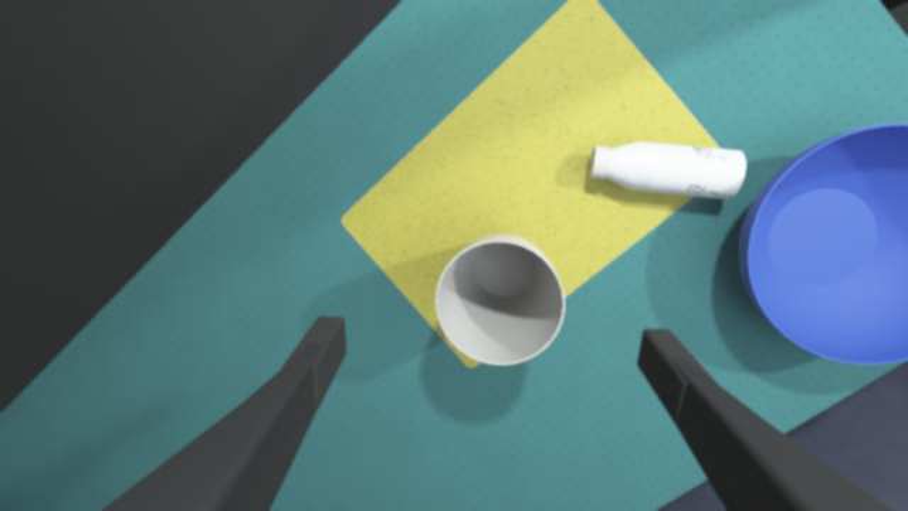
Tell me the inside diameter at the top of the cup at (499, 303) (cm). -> 9.2
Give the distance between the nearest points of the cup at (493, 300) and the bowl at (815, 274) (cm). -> 15.9
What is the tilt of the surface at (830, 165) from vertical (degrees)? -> 50
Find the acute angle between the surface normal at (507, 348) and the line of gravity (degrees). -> 87
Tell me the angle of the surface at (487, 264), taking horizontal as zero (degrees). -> 0
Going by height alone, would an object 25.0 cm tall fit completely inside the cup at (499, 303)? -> No.
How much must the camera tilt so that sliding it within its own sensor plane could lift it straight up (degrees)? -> 78
